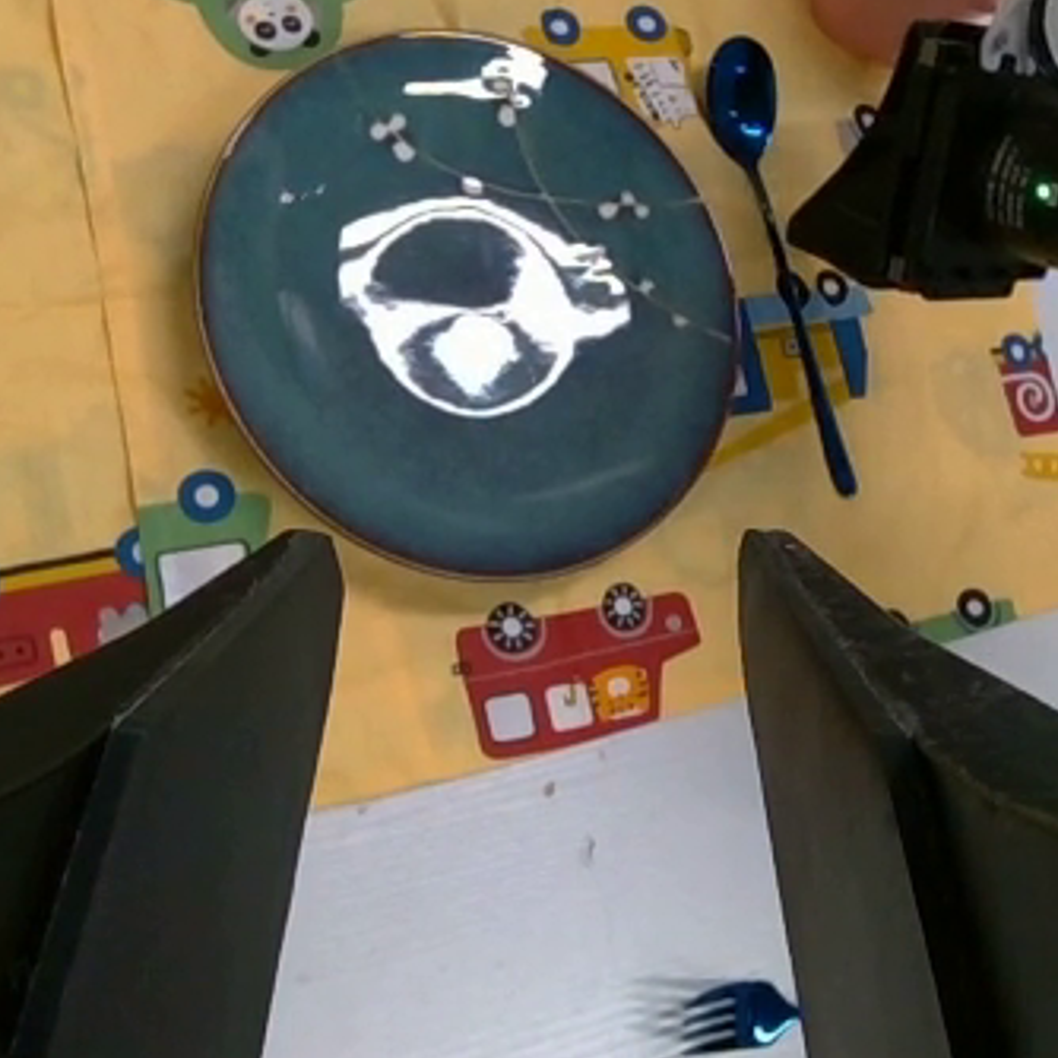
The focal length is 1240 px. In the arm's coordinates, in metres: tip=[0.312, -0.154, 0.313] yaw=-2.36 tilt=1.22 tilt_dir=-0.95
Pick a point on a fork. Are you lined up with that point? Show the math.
Fork: pixel (742, 1015)
Spot straight below the gripper: (199, 710)
Offset right in the picture ≈ 0.208 m
Offset up in the picture ≈ -0.109 m
Picture right, in the arm's axes = (cos(yaw), sin(yaw)) = (cos(-2.36), sin(-2.36)) = (-0.710, -0.704)
Picture up, in the arm's axes = (-sin(yaw), cos(yaw)) = (0.704, -0.710)
Move = offset right * picture right + offset up * picture up = 0.208 * (-0.710, -0.704) + (-0.109) * (0.704, -0.710) = (-0.224, -0.069) m
New position = tip + move = (0.312, -0.154) + (-0.224, -0.069) = (0.088, -0.223) m
Length of the move = sqrt((-0.224)^2 + (-0.069)^2) = 0.234 m
Lined up (within 0.02 m)? 0.234 >= 0.02, so no
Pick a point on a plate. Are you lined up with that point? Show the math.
Plate: pixel (467, 280)
Spot straight below the gripper: (199, 710)
Offset right in the picture ≈ 0.085 m
Offset up in the picture ≈ 0.161 m
Picture right, in the arm's axes = (cos(yaw), sin(yaw)) = (cos(-2.36), sin(-2.36)) = (-0.710, -0.704)
Picture up, in the arm's axes = (-sin(yaw), cos(yaw)) = (0.704, -0.710)
Move = offset right * picture right + offset up * picture up = 0.085 * (-0.710, -0.704) + 0.161 * (0.704, -0.710) = (0.053, -0.174) m
New position = tip + move = (0.312, -0.154) + (0.053, -0.174) = (0.365, -0.328) m
Length of the move = sqrt(0.053^2 + (-0.174)^2) = 0.182 m
Lined up (within 0.02 m)? 0.182 >= 0.02, so no
